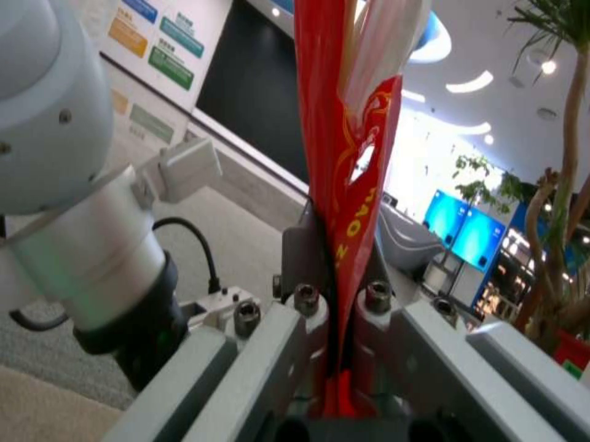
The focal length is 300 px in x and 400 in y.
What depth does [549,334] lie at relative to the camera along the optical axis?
126.9 cm

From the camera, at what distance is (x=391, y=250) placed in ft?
20.014

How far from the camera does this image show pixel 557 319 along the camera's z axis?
1.284 meters

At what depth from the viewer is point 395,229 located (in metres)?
6.099

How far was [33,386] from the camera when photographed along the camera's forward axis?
22.25 inches

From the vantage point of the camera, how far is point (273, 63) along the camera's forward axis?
281.72 inches

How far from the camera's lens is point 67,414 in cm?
55.9

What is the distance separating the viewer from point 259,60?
7132 millimetres
